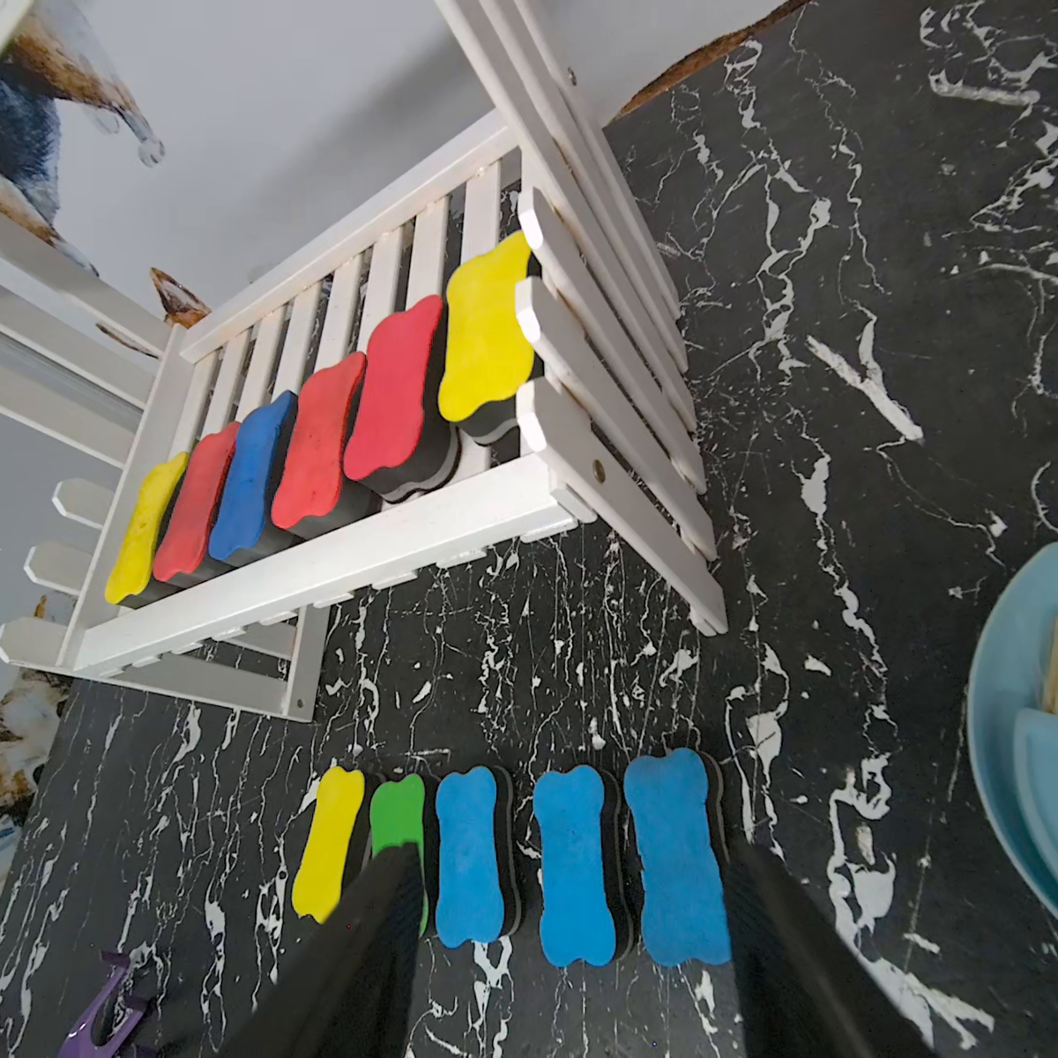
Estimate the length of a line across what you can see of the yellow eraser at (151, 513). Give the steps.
Actual size ≈ 6.8 cm
Opposite edges: (121, 602), (171, 459)
Size in the image = √((171 - 121)² + (602 - 459)²) = 151 px
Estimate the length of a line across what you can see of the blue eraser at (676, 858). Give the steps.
Actual size ≈ 3.0 cm
Opposite edges: (642, 861), (715, 855)
Size in the image = √((715 - 642)² + (861 - 855)²) = 73 px
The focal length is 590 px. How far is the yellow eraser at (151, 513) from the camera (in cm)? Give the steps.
Distance = focal length · actual size / size in the image = 590 · 6.8 / 151 = 26.6 cm
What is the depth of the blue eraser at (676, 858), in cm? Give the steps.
Distance = focal length · actual size / size in the image = 590 · 3.0 / 73 = 24.2 cm
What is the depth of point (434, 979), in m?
0.289
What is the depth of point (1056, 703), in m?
0.199
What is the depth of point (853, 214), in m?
0.327
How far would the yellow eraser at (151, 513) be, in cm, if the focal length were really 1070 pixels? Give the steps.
Distance = focal length · actual size / size in the image = 1070 · 6.8 / 151 = 48.2 cm
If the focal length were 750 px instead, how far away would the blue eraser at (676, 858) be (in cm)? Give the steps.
Distance = focal length · actual size / size in the image = 750 · 3.0 / 73 = 30.8 cm
